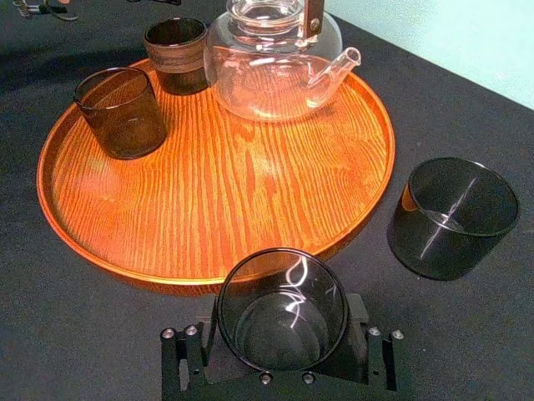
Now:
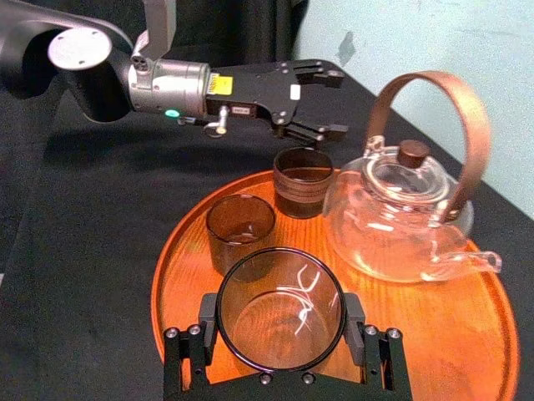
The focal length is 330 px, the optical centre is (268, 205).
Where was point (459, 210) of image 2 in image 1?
[318, 19]
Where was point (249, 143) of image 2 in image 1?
[125, 42]
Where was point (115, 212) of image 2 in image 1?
out of view
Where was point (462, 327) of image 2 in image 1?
[351, 141]
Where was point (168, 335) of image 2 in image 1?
on the gripper
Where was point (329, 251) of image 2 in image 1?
[223, 113]
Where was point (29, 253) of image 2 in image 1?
out of view
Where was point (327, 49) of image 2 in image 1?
out of view
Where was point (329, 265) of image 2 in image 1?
[225, 124]
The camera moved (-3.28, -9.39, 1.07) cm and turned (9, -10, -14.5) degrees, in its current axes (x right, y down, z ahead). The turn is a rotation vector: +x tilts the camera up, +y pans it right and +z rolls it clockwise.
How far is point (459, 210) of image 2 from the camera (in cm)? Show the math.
Match in image 1: (318, 19)
Lens distortion: small
With the camera's turn undone = (318, 19) rotated by (-9, 10, 14.5) degrees = (412, 99)
Shift in y = 99 - 210 = -111 px
Pixels from centre = 99 - 205 = -106 px
Depth = (focal length * move down - pixels from centre * move ahead) / shift = (330 * (-9.39) - (-106) * 1.07) / (-111) = (-3098.7 - (-113.42)) / (-111) = -2985.28 / (-111) = 26.9 cm
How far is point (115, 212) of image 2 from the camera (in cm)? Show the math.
Match in image 1: out of view, so can't triangulate
Estimated depth ~ 40.4 cm
